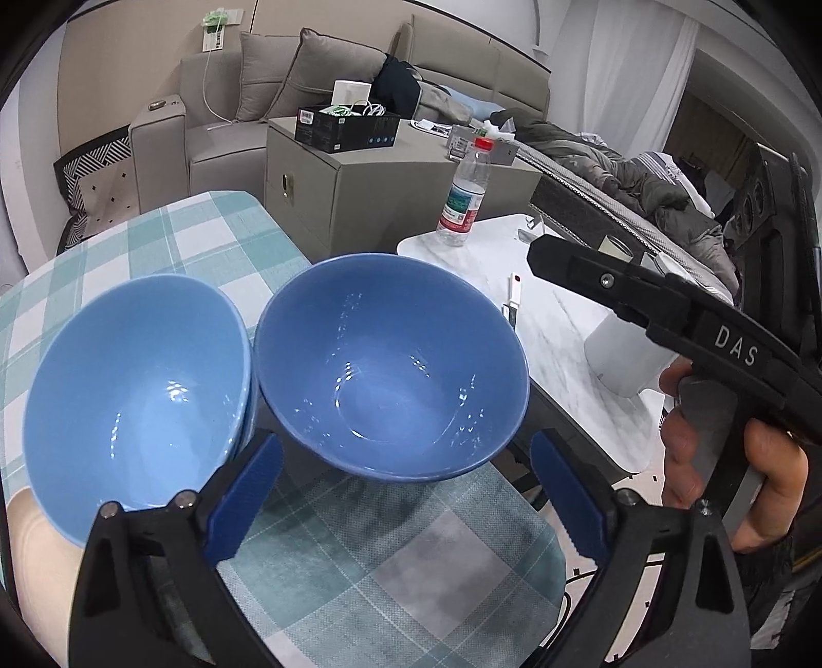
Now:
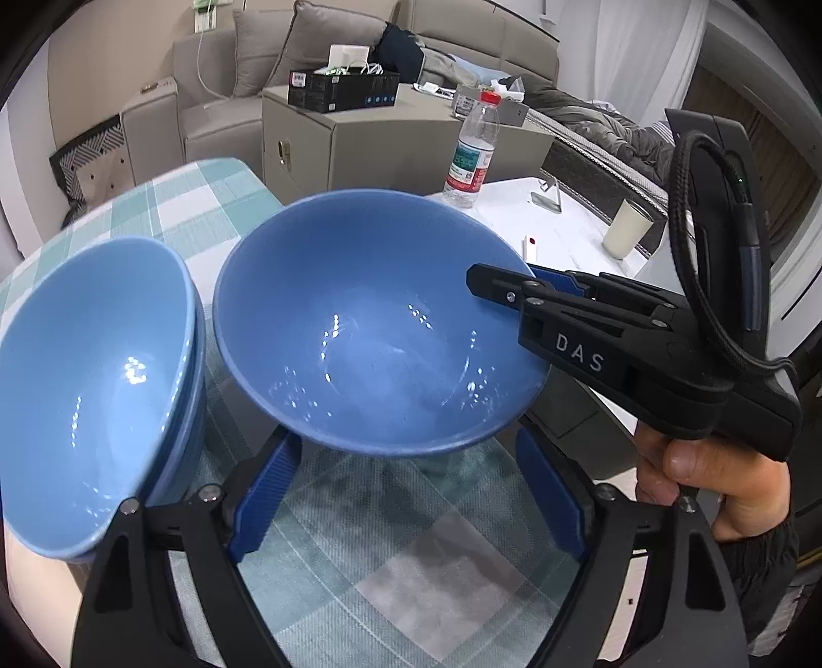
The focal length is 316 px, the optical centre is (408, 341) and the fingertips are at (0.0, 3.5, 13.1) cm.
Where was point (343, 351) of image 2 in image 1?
[353, 392]
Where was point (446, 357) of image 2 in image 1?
[440, 401]
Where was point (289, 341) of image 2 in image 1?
[309, 378]
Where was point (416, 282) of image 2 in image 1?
[417, 338]
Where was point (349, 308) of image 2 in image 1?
[359, 355]
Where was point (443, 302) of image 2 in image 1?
[440, 355]
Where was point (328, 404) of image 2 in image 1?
[340, 435]
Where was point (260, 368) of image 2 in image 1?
[287, 397]
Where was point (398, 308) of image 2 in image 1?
[401, 357]
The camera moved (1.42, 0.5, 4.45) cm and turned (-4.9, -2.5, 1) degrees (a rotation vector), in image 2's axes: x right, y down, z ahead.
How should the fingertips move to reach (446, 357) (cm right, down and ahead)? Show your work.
Same point in image 1: (440, 401)
Lens distortion: too large to triangulate
Estimated depth: about 19.4 cm
Right of the camera = (x - centre x) * depth / focal length = (446 - 408) * 19.4 / 316 = 2.3 cm
Down from the camera = (y - centre y) * depth / focal length = (357 - 341) * 19.4 / 316 = 1.0 cm
From the fingertips = (right, down, depth) - fingertips = (2.3, 1.0, 19.4) - (0.0, 3.5, 13.1) = (2.3, -2.5, 6.3) cm
Is that point where the fingertips would close? no
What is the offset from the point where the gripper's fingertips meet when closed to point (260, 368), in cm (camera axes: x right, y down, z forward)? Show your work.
Same point in image 1: (287, 397)
Lens distortion: too large to triangulate
Estimated depth: about 13.2 cm
Right of the camera: about -6.7 cm
Down from the camera: about 1.2 cm
From the fingertips = (right, down, depth) - fingertips = (-6.7, 1.2, 13.2) - (0.0, 3.5, 13.1) = (-6.7, -2.3, 0.1) cm
Is that point where the fingertips would close? no
